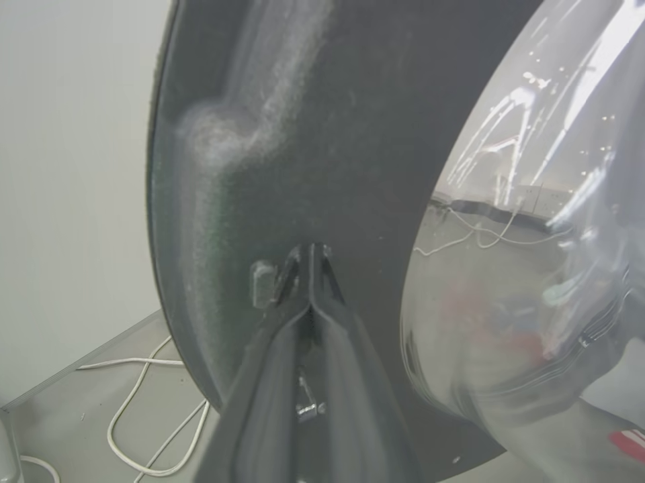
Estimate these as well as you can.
**Question:** Estimate the camera's range to the surface at (22, 339). Tell me briefly.
**Answer:** About 649 mm from the camera.

**Question:** If you measured straight from the surface at (33, 463) to the surface at (22, 339) with a ruler, what would you get? Tell me briefly.
**Answer:** It comes to 237 mm.

**Question:** How far away does the surface at (80, 211) sit from the point where this was shot? Tell me briefly.
**Answer:** It's roughly 653 mm from the lens.

**Question:** How far is the surface at (154, 385) from me, looking through this camera? Tell me briefly.
**Answer:** Close to 756 mm.

**Question:** How far is the surface at (80, 289) located from the surface at (143, 378)? Tell me briefly.
**Answer:** Just about 251 mm.

**Question:** Check whether the distance from the camera to the surface at (80, 289) exceeds 320 mm.
**Answer:** yep

**Question:** How far does the surface at (33, 463) lie from the point of view of this shot? Tell me briefly.
**Answer:** Estimated at 605 mm.

